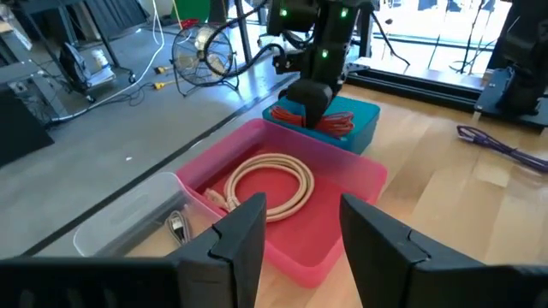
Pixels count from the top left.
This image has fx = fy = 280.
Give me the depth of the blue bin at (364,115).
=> Approximately 50.4 cm.
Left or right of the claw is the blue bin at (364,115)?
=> Right.
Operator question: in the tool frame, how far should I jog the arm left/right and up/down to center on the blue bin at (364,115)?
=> Right by 14.8 cm / down by 4.6 cm.
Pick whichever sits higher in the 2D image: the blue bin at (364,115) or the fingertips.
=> The blue bin at (364,115).
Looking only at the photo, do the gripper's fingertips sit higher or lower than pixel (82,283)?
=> Higher.
